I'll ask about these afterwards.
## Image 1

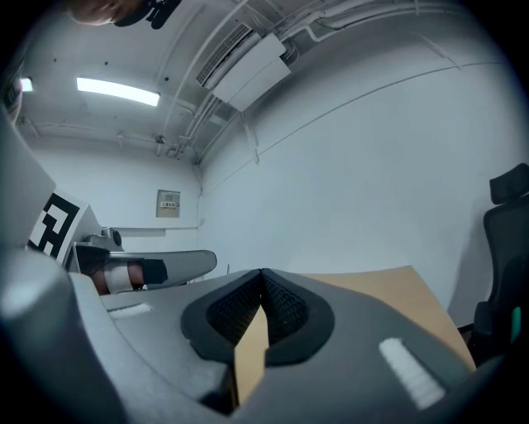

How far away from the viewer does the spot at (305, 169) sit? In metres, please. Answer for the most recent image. The spot at (305, 169) sits about 1.02 m away.
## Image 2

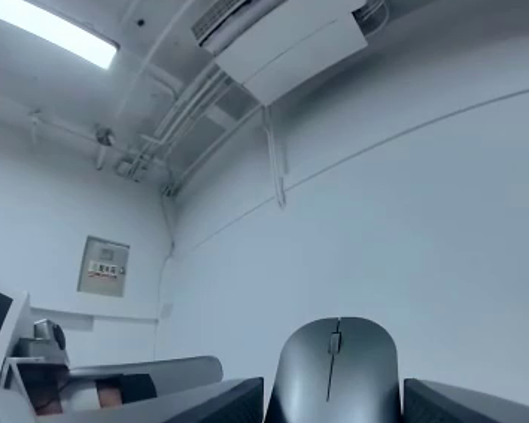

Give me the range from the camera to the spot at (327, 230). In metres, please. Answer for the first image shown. I'd say 0.88 m.
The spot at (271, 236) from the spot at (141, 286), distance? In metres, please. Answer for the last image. Just about 1.64 m.
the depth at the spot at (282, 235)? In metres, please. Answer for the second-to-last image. Maybe 1.16 m.
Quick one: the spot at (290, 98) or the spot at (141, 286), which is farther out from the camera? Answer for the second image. It would be the spot at (141, 286).
